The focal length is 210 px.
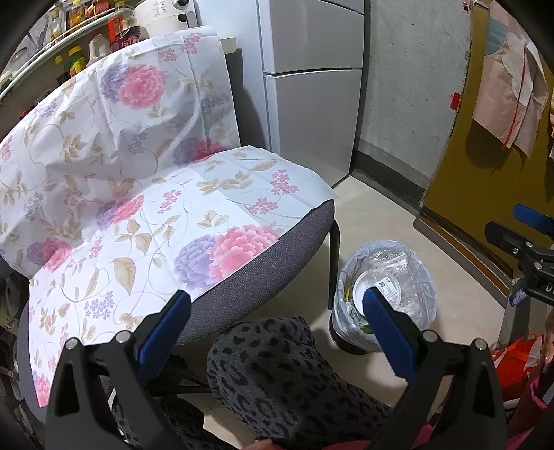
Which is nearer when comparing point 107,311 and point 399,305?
point 107,311

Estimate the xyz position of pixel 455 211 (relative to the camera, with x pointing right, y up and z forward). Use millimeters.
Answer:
(797, 100, 702)

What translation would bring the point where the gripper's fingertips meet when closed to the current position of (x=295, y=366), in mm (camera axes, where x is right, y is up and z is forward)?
(24, -130, 96)

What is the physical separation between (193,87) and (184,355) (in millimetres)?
801

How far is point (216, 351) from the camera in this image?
0.236 meters

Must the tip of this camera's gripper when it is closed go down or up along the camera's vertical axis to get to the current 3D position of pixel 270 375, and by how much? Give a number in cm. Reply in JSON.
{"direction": "down", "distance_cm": 13.3}

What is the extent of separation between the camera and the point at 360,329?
14.98 inches

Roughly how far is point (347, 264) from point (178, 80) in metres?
0.579

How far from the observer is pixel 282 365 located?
223mm

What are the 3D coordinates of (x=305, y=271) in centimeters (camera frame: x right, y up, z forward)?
(10.8, -14.1, 78.2)

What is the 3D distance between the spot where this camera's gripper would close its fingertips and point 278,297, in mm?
622

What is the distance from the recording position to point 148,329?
7.0 cm

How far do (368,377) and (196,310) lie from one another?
0.595m

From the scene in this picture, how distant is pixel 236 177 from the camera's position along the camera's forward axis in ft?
1.323

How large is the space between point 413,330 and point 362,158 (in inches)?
45.69

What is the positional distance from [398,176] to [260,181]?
2.902 ft

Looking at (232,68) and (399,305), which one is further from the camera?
(232,68)

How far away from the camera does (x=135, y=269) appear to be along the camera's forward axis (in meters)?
0.274

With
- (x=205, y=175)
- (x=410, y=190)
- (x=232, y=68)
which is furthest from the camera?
(x=410, y=190)

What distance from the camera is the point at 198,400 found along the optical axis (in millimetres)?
527

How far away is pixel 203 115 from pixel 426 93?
0.856 meters

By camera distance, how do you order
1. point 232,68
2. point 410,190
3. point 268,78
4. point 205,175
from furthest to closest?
point 410,190, point 232,68, point 268,78, point 205,175

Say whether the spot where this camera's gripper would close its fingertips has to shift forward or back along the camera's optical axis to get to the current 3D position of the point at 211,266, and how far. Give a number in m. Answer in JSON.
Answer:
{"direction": "forward", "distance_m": 0.145}

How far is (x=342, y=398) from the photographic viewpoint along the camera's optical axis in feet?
0.677

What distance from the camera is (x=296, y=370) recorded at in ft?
0.732

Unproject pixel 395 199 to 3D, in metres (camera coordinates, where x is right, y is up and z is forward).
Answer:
(0.628, 0.181, 0.989)

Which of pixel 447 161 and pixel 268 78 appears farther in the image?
pixel 447 161
